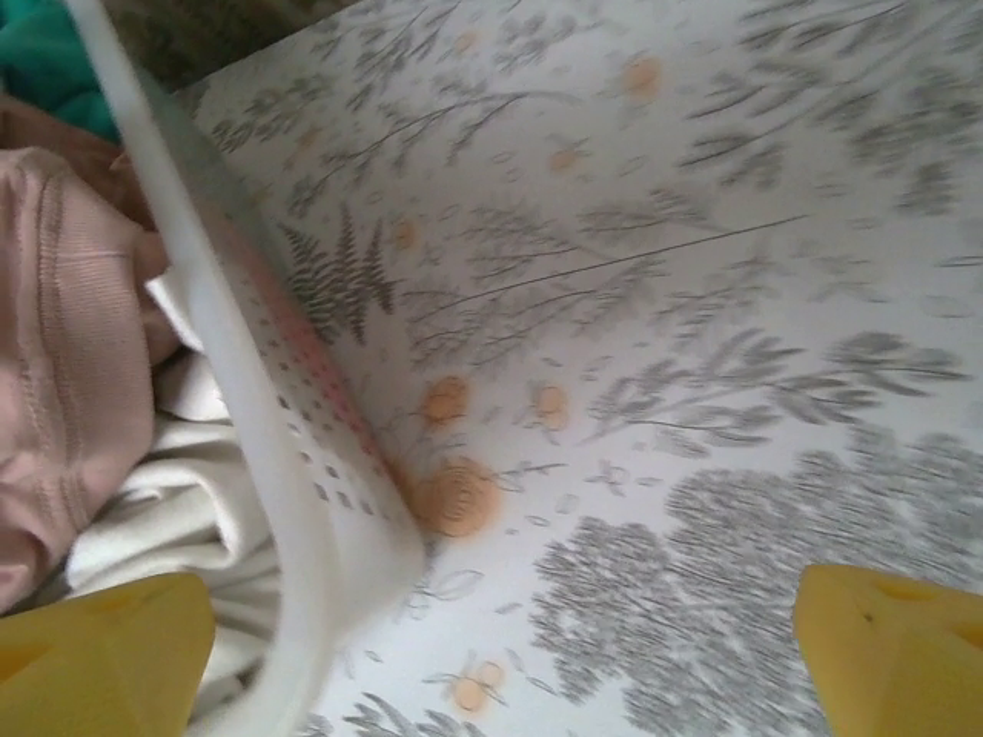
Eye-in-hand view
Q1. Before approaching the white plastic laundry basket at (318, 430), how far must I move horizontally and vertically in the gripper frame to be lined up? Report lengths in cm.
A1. Move 5.5 centimetres to the left and 2.4 centimetres down.

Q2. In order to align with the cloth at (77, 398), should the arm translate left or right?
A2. From what I can see, left.

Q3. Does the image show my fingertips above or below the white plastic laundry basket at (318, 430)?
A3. In the image, the fingertips are below the white plastic laundry basket at (318, 430).

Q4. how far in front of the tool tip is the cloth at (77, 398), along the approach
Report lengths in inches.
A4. Roughly 2.3 inches.

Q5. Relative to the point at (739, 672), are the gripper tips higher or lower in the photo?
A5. In the photo, the gripper tips appear higher than the point at (739, 672).

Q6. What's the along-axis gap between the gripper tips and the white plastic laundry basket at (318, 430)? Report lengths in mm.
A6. Looks like 90 millimetres.

